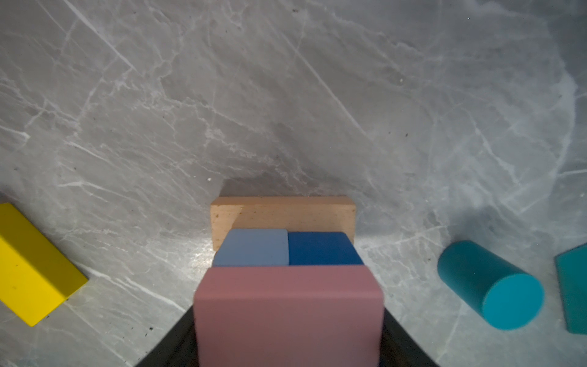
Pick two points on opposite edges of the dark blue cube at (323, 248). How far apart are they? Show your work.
Physical size ≈ 2.9 cm
Edges: (289, 248), (354, 248)
Size in pixels = 354 − 289 = 65 px
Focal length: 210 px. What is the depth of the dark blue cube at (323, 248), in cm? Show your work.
Distance from the camera = focal length × physical size / size in pixels = 210 × 2.9 / 65 = 9.4 cm
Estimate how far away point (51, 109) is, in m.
0.11
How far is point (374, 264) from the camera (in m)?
0.13
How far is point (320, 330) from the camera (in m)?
0.07
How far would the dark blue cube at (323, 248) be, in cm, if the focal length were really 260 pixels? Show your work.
Distance from the camera = focal length × physical size / size in pixels = 260 × 2.9 / 65 = 11.6 cm
